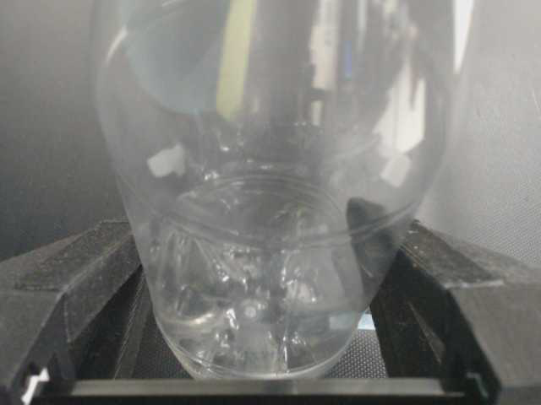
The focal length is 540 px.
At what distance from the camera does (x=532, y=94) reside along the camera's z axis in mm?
208

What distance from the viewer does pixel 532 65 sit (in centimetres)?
21.6

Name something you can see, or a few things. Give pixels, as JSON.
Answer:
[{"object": "bottle", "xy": [271, 211]}]

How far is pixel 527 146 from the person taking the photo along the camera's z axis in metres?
0.20

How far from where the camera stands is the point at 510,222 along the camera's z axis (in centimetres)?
18.2
